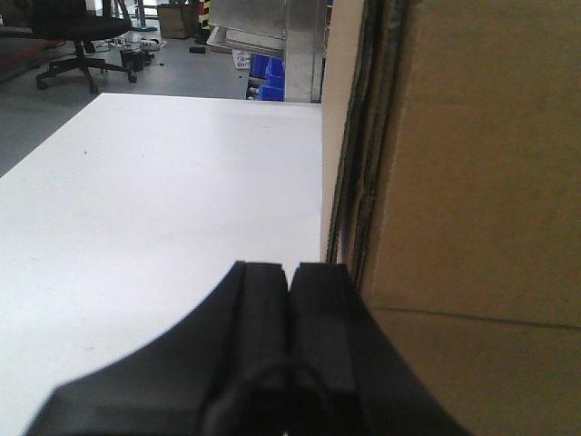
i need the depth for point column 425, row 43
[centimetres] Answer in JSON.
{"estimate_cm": 11.0}
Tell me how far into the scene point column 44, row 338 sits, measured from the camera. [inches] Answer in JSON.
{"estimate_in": 12.3}
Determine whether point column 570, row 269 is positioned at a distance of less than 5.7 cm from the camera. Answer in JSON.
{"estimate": false}
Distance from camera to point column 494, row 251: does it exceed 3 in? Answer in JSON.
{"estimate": true}
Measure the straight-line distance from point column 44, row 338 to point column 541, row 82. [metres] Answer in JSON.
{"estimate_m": 0.328}
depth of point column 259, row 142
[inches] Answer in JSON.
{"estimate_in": 25.1}
